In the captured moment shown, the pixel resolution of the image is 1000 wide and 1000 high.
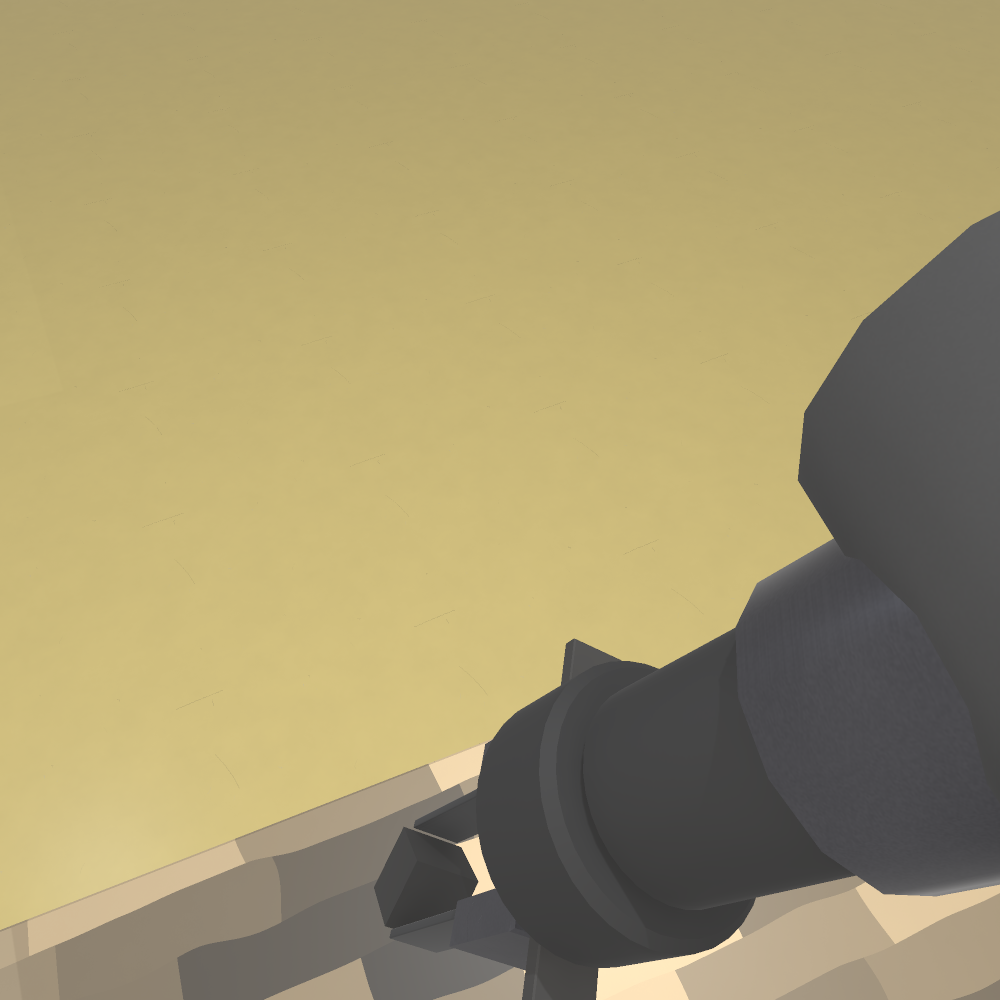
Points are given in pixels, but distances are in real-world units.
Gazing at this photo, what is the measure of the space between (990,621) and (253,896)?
49.0 cm

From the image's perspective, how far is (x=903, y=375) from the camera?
135 mm

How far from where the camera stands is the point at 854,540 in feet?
0.505

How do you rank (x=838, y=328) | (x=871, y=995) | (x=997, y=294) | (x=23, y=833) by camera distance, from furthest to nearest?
(x=838, y=328), (x=23, y=833), (x=871, y=995), (x=997, y=294)

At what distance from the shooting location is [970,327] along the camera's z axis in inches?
5.06

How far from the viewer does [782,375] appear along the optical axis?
1.848m

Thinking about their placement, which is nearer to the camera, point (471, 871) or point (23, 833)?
point (471, 871)

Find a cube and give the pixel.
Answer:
[422,879]

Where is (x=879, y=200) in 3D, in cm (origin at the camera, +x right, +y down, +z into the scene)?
(101.1, -79.8, 229.2)

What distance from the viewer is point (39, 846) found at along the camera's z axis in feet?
3.995

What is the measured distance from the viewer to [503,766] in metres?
0.233

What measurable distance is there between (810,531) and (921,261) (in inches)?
37.82

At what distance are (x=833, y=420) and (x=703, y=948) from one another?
14.1cm

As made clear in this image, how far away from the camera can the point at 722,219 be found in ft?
7.338

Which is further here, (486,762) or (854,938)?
(854,938)

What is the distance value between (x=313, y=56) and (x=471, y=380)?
66.95 inches

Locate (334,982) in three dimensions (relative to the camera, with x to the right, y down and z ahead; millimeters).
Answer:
(-92, 267, 476)

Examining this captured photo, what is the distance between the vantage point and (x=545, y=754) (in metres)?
0.218
